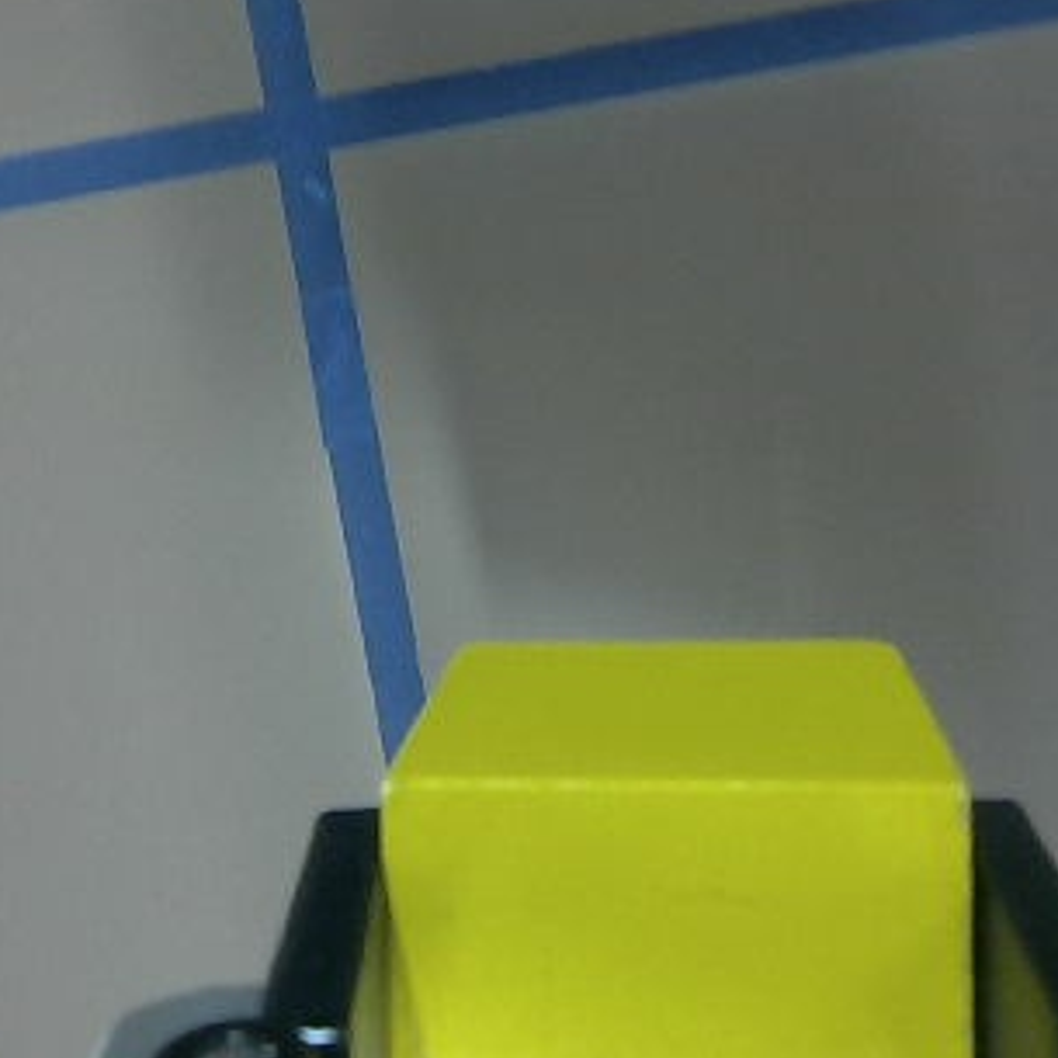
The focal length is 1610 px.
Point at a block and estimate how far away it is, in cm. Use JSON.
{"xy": [681, 862], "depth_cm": 13.5}
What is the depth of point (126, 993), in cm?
30.3
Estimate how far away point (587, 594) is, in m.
0.294
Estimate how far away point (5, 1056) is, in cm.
30.6
